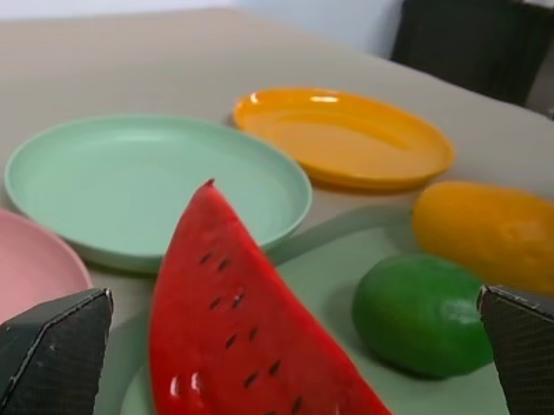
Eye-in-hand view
Input: Depth estimate for point [46, 309], please. I need it in centimetres. Roughly is fine.
Output: 8
Input: Between point [268, 170] and the watermelon slice at [276, 408], which is nearer the lens?
Output: watermelon slice at [276, 408]
Input: Okay, point [409, 128] versus point [308, 166]: which one's closer to the camera?
Output: point [308, 166]
Input: Find the distance between point [29, 385] and the camera. I need it in centimetres. Roughly is fine.
Output: 6
Input: From the camera, how far is point [18, 399], in centimetres? Roughly is fine.
Output: 6
Input: What's the distance to point [422, 170] from the camera position, in centimetres? Roughly is fine.
Output: 48
